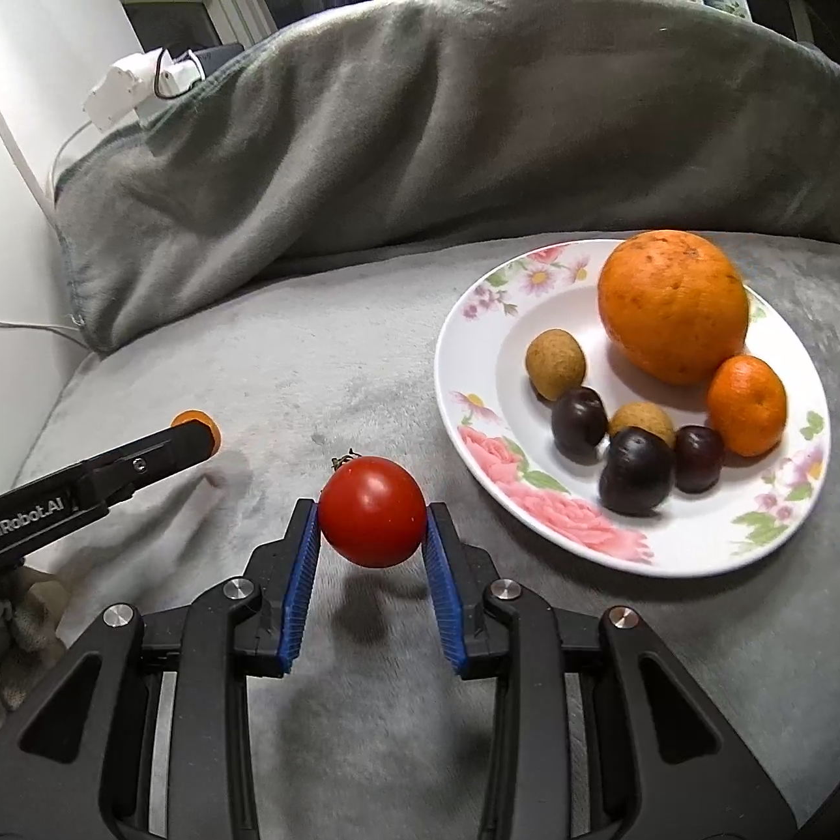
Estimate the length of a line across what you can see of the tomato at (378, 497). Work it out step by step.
True size ≈ 3.1 cm
Endpoints: (353, 564), (392, 461)
Size in the image = √((392 − 353)² + (564 − 461)²) = 110 px
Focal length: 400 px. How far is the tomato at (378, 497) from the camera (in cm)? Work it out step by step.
Distance = focal length × true size / size in the image = 400 × 3.1 / 110 = 11.3 cm
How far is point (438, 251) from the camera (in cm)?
27.4
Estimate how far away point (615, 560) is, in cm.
8.6
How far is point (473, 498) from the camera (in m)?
0.147
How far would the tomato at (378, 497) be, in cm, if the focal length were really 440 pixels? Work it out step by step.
Distance = focal length × true size / size in the image = 440 × 3.1 / 110 = 12.4 cm
